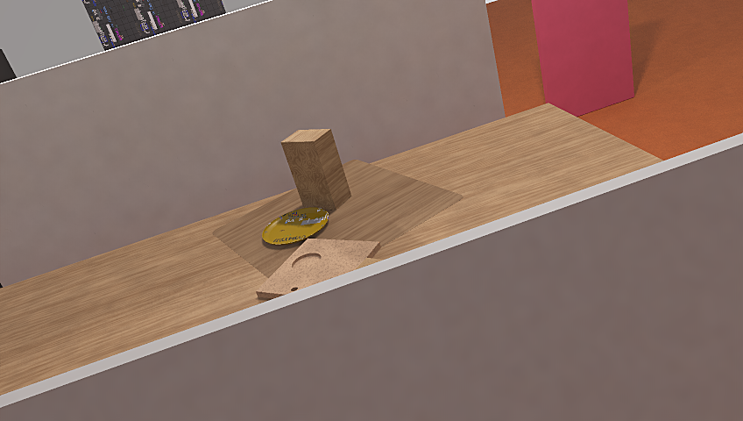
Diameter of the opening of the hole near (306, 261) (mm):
51
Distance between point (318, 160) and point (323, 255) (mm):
208
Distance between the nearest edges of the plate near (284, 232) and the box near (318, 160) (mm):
8
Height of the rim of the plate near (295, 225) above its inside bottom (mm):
7
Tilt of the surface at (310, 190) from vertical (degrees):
0
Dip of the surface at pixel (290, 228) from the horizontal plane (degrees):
0
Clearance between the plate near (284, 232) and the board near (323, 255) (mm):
9
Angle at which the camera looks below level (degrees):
26
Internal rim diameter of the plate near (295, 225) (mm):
129
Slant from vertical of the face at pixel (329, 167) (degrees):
0
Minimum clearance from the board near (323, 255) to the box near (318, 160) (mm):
116
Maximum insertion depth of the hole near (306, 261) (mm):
5
